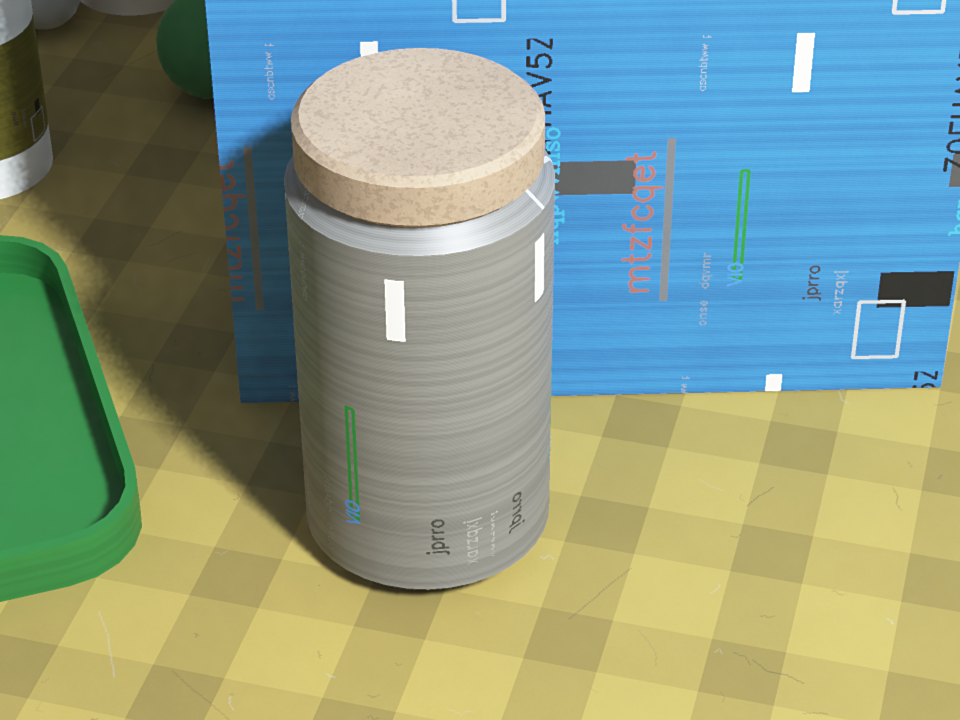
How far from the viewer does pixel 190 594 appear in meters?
0.65

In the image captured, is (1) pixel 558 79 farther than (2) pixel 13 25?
No

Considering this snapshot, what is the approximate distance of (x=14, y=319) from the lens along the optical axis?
742 millimetres

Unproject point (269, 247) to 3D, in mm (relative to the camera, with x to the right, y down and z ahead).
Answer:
(-60, -32, 677)

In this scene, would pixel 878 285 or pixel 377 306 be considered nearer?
pixel 377 306

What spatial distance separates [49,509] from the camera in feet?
2.20

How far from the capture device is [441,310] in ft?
1.91

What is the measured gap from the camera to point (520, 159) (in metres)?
0.57

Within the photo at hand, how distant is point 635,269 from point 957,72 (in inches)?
4.24

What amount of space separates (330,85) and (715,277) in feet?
0.49

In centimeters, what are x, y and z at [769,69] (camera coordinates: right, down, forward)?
(7.9, -7.9, 64.5)

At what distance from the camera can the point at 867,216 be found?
67.6 cm

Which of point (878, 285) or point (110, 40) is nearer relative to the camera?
point (878, 285)

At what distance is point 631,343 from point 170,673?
0.17 meters

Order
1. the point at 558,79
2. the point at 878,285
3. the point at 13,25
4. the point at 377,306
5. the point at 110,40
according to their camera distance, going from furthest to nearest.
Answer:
the point at 110,40, the point at 13,25, the point at 878,285, the point at 558,79, the point at 377,306

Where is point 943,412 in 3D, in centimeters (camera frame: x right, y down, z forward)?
(13.9, 1.6, 70.8)

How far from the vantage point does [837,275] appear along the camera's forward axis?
689mm

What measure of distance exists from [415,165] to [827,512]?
181mm

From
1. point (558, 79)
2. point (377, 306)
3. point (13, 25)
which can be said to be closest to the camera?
point (377, 306)

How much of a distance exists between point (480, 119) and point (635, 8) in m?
0.07

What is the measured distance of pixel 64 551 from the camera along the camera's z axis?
643mm

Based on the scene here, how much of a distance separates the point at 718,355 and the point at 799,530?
0.07 meters

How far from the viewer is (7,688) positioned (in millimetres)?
621
